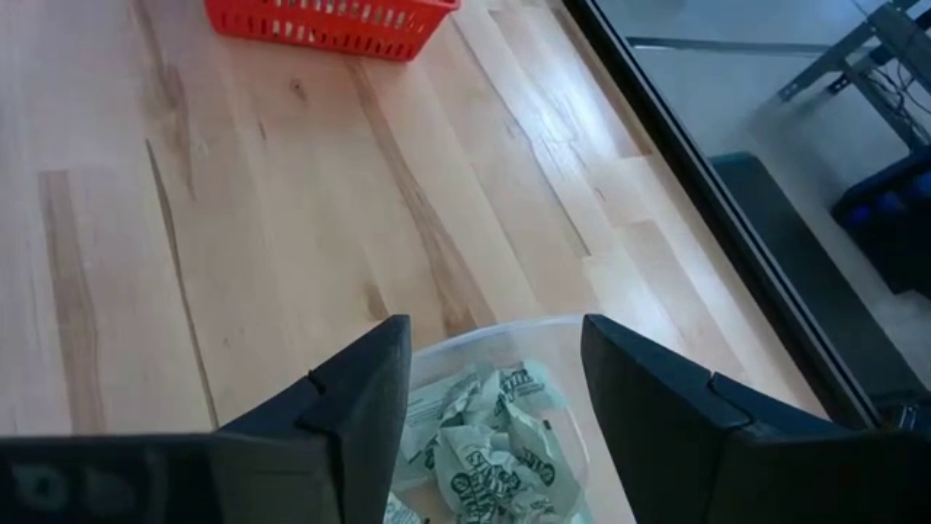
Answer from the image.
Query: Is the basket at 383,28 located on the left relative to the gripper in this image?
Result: Yes.
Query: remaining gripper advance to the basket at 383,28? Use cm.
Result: 22.4
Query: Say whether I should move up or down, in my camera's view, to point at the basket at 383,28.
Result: up
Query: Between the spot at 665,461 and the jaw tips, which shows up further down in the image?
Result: The spot at 665,461.
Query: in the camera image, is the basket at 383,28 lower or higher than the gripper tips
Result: Higher.
